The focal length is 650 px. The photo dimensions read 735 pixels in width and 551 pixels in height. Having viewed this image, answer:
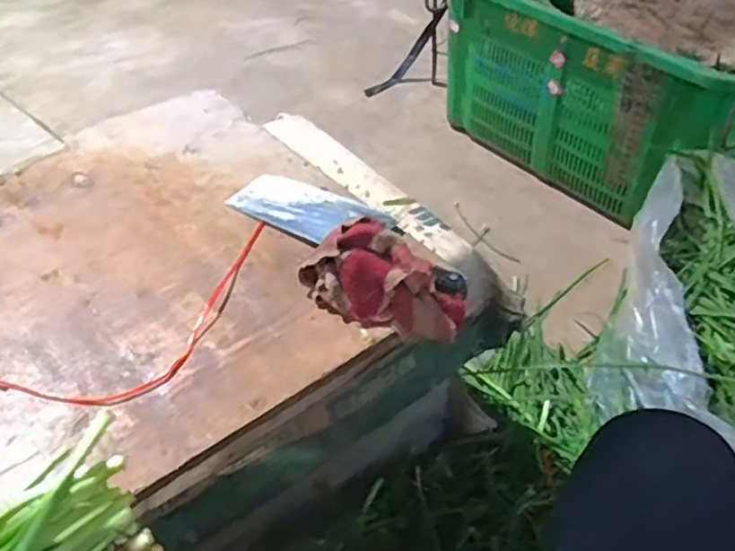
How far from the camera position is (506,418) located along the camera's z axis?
899mm

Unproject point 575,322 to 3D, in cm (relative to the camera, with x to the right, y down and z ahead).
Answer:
(36.4, 8.2, 113.5)

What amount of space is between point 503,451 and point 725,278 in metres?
0.396

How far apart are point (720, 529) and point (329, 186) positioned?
500mm

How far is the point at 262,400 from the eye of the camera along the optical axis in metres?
0.523

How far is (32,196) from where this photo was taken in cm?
71.6

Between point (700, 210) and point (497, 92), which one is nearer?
point (700, 210)

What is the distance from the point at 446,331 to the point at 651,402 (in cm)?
40.3

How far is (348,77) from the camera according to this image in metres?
1.935

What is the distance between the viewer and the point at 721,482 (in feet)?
1.677

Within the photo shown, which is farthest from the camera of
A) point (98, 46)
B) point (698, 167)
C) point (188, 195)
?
point (98, 46)

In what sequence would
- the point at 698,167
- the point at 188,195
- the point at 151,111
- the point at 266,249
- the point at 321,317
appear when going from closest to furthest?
1. the point at 321,317
2. the point at 266,249
3. the point at 188,195
4. the point at 151,111
5. the point at 698,167

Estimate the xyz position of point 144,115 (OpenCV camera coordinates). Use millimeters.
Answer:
(-285, -205, 845)

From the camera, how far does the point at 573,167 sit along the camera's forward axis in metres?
1.342

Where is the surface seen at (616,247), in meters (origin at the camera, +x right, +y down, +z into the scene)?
(0.478, -0.054, 1.247)

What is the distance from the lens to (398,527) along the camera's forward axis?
735 mm

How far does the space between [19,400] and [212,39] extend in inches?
68.09

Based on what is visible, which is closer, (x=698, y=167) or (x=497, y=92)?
(x=698, y=167)

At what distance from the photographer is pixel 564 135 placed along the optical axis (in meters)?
1.332

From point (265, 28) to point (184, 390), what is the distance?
175.6 cm

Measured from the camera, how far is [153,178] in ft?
2.478

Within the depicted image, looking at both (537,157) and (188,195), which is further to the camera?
(537,157)

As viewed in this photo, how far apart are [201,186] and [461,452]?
46.9 centimetres
